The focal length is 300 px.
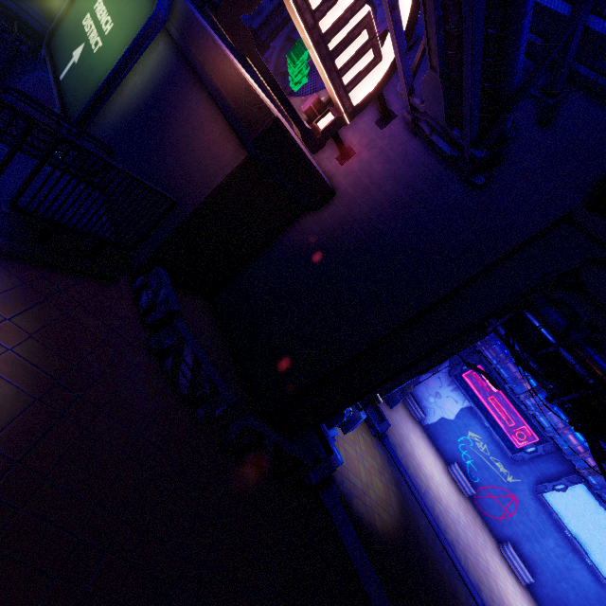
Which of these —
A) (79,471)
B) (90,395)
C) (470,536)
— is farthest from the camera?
(470,536)

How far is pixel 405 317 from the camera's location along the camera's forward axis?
777cm

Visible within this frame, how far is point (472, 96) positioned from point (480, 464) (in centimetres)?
2667

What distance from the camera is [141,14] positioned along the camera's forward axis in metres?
9.86

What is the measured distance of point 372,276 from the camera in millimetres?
8391

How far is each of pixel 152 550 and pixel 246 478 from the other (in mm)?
2667

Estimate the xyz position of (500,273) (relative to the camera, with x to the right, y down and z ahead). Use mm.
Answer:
(4803, -726, 7371)

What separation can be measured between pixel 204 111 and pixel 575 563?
32.9 meters

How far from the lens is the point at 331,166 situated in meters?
9.71

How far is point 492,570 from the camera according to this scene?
17375 millimetres

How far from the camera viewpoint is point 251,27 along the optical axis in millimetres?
11586

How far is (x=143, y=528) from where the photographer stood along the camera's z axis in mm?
5016

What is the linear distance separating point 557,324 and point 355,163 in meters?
8.09

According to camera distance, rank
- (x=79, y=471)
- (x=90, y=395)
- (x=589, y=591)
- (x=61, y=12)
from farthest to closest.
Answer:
(x=589, y=591), (x=61, y=12), (x=90, y=395), (x=79, y=471)

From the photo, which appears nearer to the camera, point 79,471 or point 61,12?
point 79,471

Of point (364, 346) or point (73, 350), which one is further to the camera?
point (364, 346)

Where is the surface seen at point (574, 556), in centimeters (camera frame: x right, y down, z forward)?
(1810, 1690, 2022)

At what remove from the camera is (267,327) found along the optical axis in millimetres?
9695

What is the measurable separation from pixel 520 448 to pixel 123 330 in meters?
26.7

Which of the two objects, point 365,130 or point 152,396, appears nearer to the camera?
point 152,396

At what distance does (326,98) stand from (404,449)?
722 inches

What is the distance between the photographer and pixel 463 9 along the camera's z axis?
4043 mm

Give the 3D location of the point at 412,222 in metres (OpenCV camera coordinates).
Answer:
(2.94, -2.15, 8.15)
